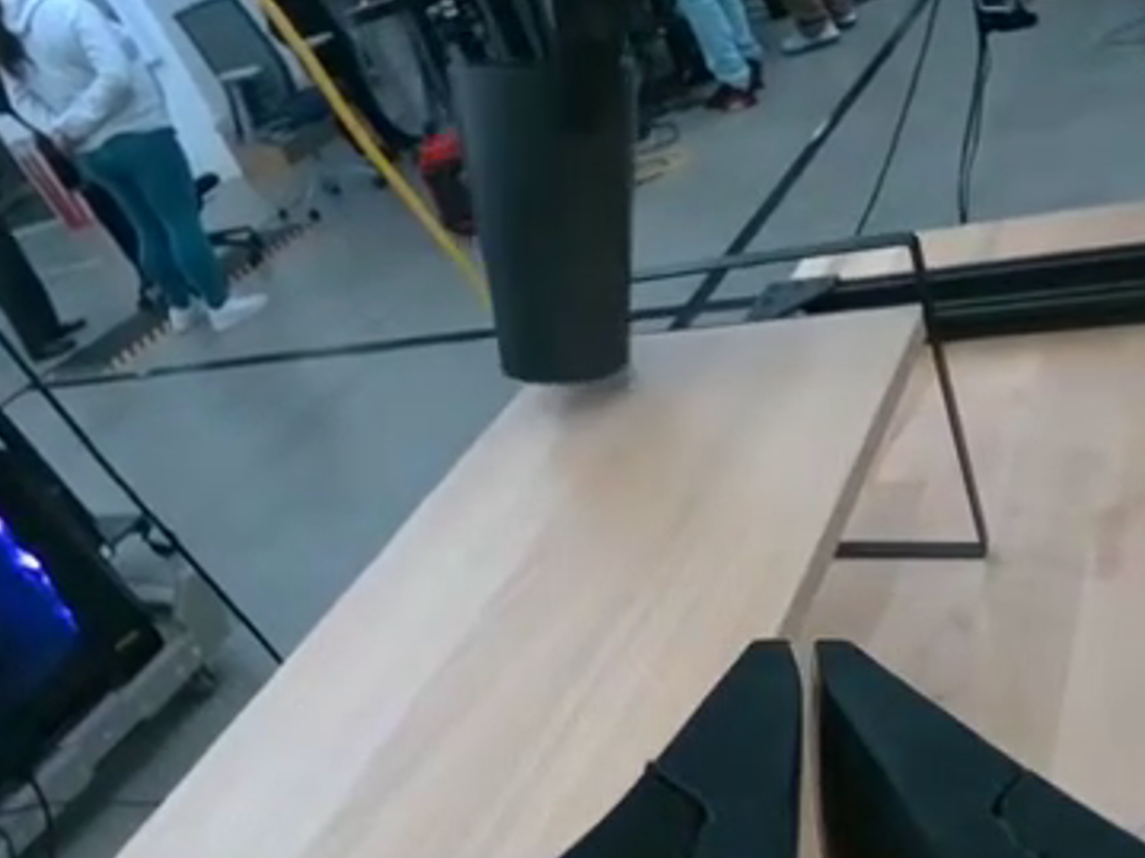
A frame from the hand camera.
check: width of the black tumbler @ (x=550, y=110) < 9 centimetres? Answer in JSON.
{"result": true}
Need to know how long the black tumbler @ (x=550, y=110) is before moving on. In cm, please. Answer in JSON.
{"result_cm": 12.7}
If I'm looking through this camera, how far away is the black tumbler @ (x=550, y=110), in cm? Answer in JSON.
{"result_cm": 38.5}
